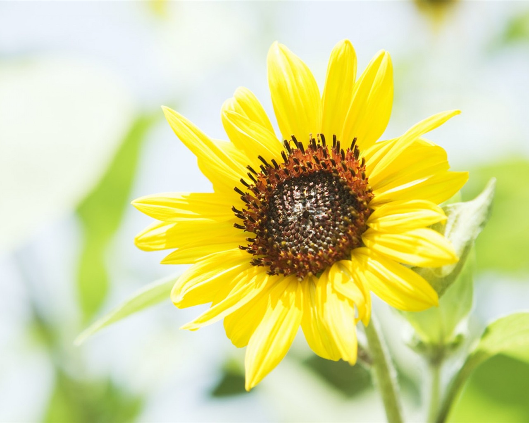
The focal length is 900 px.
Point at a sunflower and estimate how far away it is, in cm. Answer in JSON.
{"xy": [304, 212], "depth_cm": 30.6}
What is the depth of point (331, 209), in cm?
30.3
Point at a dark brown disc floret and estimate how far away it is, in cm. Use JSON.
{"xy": [305, 207], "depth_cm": 30.8}
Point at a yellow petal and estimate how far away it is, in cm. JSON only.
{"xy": [274, 330], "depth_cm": 26.3}
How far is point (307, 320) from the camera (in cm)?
26.9
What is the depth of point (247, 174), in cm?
30.0
